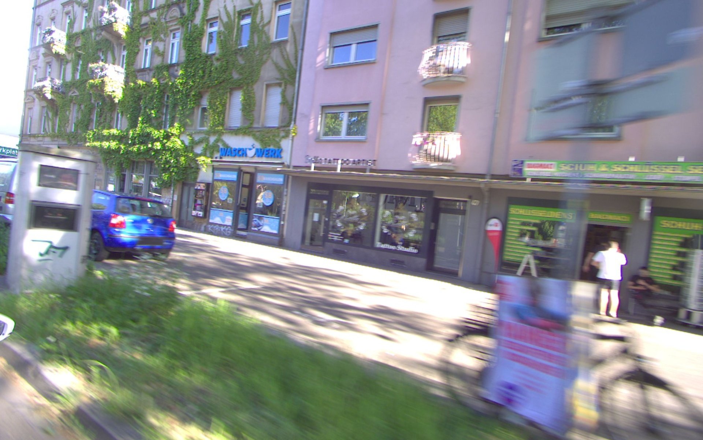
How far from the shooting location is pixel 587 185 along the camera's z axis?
218 cm

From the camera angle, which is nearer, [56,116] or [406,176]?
[406,176]

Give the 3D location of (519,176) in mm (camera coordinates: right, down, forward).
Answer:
(4812, -1492, 10486)

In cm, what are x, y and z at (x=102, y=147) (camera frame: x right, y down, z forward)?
(-1565, -494, 2259)

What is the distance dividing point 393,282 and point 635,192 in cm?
640

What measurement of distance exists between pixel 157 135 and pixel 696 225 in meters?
22.6

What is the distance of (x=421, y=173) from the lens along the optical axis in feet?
41.1

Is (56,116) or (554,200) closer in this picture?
(554,200)

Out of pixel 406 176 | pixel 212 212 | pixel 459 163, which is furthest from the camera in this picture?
pixel 212 212

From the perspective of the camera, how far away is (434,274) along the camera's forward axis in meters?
12.1

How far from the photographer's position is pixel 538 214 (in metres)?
10.7

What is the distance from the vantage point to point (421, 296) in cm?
854

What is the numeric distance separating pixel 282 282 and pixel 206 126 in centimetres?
1506

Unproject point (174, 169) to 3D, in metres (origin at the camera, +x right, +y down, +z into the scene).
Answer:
(-9.46, -3.08, 19.12)

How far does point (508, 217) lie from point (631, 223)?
3.03 m

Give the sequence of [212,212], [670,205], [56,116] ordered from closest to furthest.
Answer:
[670,205] → [212,212] → [56,116]

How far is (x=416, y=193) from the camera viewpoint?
1255 centimetres

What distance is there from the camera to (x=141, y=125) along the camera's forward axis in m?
20.9

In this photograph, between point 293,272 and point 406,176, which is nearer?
point 293,272

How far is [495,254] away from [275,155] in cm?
987

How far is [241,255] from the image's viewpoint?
38.2 ft

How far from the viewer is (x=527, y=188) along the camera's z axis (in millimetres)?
10452

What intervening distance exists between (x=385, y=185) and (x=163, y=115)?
14772mm
